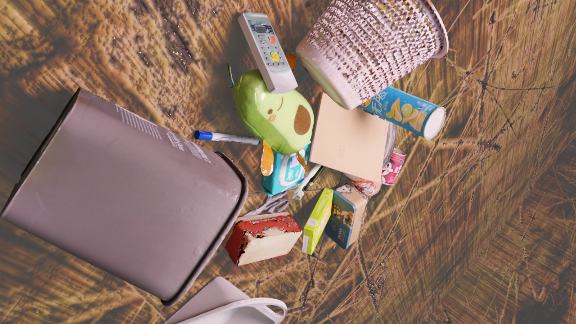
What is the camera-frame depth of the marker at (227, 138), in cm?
74.6
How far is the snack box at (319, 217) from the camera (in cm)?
101.0
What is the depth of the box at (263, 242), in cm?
90.5
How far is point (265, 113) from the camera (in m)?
0.682
